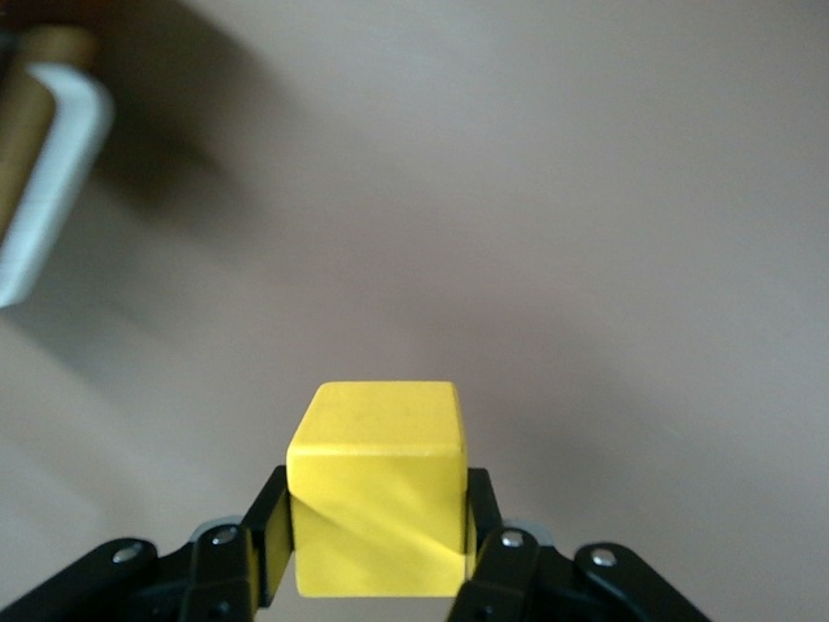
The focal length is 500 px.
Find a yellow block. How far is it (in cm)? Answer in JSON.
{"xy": [378, 447], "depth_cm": 13.7}
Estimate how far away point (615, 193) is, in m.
0.370
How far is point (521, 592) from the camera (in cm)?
9.4
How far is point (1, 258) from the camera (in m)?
0.308
